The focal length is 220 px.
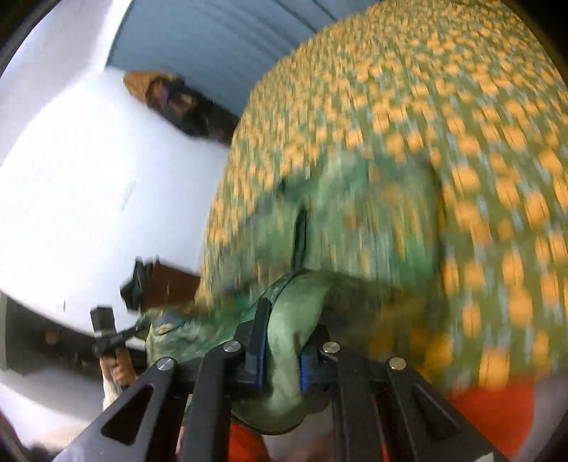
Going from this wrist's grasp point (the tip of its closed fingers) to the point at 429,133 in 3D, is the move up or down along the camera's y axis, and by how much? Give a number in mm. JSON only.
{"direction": "up", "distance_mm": 237}

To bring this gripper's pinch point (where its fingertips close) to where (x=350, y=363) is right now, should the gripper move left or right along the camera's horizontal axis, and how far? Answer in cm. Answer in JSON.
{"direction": "right", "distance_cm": 2.4}

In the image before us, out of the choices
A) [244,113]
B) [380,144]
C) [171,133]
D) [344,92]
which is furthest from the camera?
[171,133]

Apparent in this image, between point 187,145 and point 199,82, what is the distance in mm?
832

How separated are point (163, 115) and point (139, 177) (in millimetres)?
810

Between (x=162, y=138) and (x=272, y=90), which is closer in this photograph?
(x=272, y=90)

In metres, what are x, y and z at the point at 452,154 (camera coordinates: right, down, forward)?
(0.271, -0.145, 0.240)

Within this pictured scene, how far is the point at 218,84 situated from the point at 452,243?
2741mm

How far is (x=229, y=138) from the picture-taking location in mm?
2378

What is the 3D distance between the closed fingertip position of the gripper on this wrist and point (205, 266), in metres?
0.701

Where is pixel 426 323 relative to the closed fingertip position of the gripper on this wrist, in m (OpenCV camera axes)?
(0.171, 0.055, 0.073)

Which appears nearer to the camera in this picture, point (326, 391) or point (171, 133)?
point (326, 391)

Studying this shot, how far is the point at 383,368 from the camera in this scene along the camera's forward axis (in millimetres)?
66

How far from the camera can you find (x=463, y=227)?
206 mm

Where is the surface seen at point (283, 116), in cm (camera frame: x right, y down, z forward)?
(1.1, -51.4, 75.7)

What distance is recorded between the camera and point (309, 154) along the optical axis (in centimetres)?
52.8

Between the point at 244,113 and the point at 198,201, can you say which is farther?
the point at 198,201

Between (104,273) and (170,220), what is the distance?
81.9 centimetres

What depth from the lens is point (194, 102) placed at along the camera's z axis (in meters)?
1.769

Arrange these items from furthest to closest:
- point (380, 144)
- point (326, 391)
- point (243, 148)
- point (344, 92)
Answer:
point (243, 148) → point (344, 92) → point (380, 144) → point (326, 391)

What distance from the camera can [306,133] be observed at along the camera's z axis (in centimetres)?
57.8

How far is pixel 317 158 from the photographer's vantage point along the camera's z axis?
487 millimetres

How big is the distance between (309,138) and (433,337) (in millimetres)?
559

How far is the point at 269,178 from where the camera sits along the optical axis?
633mm

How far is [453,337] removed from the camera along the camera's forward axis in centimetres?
17.0

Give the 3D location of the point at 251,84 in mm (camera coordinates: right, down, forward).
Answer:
(-328, -1835, 1969)

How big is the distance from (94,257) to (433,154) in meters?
2.115
